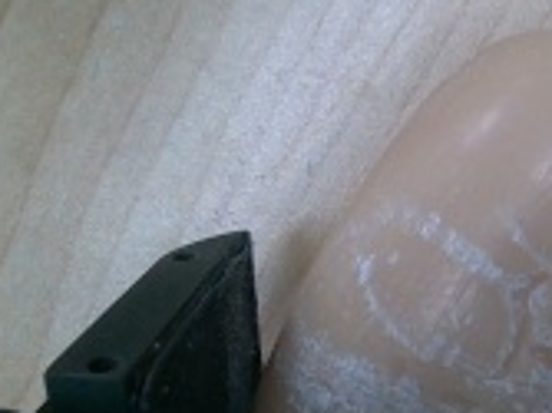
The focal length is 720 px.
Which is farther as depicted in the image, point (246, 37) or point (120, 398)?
point (246, 37)

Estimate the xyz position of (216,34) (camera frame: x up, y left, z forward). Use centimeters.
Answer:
(2.5, 0.8, 11.4)

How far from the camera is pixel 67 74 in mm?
121

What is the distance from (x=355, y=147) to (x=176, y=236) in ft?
0.10

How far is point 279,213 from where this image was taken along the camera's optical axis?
0.11 metres

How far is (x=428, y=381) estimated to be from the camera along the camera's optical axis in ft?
0.22

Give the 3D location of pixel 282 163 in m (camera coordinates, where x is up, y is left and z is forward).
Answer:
(0.006, -0.001, 0.113)

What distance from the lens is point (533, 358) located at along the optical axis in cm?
6.5

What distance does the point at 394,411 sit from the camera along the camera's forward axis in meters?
0.07

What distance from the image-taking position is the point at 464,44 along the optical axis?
0.343 feet

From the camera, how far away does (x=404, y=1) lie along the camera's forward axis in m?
0.11

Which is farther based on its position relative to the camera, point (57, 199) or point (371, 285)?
point (57, 199)

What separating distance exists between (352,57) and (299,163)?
0.02 metres

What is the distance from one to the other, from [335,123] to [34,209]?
4.9 centimetres

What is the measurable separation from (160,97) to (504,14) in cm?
5.3

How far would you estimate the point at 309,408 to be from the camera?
74mm

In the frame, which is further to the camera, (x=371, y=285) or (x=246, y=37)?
(x=246, y=37)

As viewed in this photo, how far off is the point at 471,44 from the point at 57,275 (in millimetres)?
74

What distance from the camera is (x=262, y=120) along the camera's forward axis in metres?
0.11

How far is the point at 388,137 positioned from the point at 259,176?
0.02 meters

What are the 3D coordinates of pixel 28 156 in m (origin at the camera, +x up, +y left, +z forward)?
(0.007, 0.037, 0.123)
